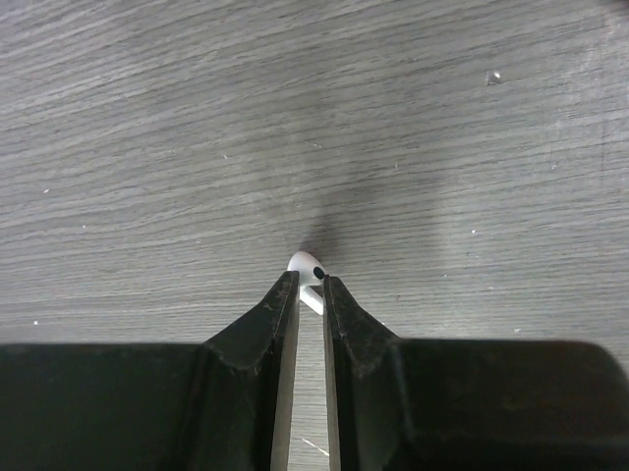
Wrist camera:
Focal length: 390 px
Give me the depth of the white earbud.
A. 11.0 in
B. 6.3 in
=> B
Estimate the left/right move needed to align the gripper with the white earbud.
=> left: 0.1 in
